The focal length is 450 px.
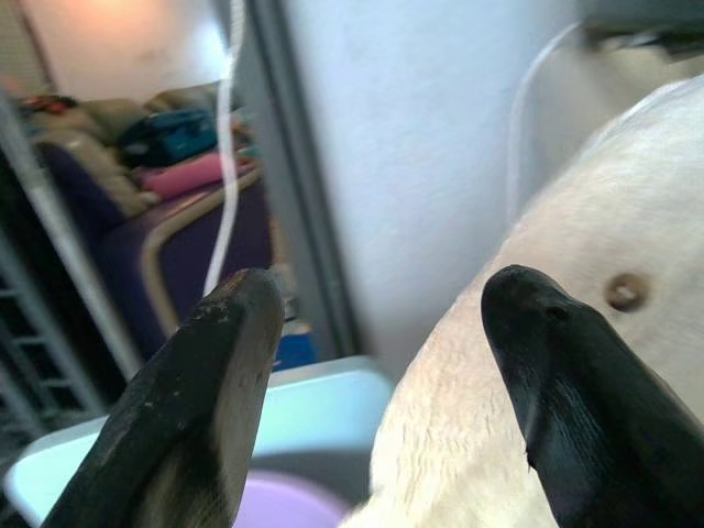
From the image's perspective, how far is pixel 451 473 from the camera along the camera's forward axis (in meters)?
0.142

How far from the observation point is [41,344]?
3.349 ft

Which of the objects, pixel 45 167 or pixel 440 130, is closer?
pixel 440 130

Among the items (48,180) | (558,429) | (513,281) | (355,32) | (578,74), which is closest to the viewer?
(558,429)

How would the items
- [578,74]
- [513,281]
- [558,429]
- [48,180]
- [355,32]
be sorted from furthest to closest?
[48,180] > [355,32] > [578,74] > [513,281] > [558,429]

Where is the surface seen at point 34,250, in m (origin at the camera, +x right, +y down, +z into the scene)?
(-0.708, -0.028, 0.983)

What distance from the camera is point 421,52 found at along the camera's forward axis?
1.852ft

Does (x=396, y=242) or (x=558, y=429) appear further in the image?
(x=396, y=242)

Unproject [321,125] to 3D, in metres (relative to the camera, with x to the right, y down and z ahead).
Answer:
(-0.049, -0.198, 0.648)

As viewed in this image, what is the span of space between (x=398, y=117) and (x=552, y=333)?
58.3 centimetres

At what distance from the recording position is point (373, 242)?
2.360 ft

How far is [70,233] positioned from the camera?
3.402 feet

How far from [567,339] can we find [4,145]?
1185mm

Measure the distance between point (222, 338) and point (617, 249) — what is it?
108 mm

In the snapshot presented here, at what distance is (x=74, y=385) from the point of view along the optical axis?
106.3cm

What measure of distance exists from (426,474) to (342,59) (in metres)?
0.564

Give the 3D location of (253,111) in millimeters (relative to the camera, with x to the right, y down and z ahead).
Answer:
(-136, -201, 595)

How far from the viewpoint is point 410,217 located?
2.234 ft

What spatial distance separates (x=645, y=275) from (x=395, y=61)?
53.4 centimetres

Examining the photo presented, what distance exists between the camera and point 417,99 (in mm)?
595

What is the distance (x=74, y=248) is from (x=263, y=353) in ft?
3.773

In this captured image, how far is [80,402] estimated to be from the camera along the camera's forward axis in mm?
1088

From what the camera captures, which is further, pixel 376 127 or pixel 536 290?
pixel 376 127
